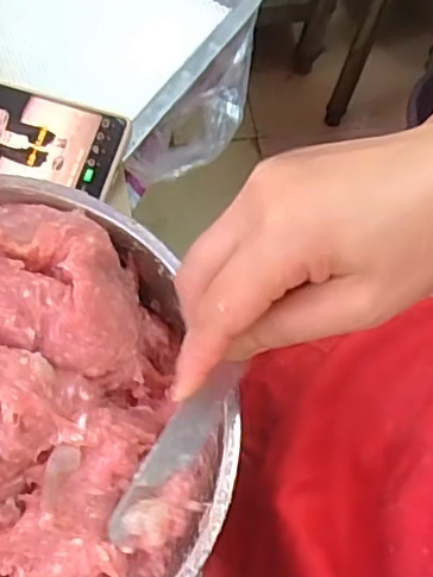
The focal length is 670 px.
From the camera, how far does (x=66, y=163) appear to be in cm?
38.9

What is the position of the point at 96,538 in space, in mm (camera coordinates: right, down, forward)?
(-49, 104, 264)

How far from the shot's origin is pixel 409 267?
9.33 inches

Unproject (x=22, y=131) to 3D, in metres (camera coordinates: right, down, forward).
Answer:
(-0.114, -0.091, 0.394)

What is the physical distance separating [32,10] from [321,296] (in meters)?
0.368

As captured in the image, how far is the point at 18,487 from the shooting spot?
0.863ft

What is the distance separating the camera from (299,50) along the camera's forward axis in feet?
4.576

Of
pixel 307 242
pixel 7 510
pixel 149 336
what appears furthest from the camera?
pixel 149 336

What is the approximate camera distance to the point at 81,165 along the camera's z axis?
39.2cm

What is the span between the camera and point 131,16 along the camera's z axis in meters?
0.505

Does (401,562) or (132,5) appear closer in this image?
(401,562)

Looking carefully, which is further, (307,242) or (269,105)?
(269,105)

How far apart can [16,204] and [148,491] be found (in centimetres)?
16.4

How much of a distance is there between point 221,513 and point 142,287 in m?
0.126

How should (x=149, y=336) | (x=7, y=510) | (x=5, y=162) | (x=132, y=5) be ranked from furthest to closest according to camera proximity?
1. (x=132, y=5)
2. (x=5, y=162)
3. (x=149, y=336)
4. (x=7, y=510)

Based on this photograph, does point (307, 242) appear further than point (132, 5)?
No

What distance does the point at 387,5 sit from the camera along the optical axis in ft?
3.822

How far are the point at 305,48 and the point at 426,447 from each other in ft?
3.692

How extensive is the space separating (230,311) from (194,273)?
0.024m

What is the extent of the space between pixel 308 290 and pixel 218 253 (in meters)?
0.036

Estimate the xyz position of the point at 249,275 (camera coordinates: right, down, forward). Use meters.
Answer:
(0.011, -0.004, 0.235)

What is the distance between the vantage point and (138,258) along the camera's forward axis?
0.337 meters

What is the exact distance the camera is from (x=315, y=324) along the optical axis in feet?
0.821
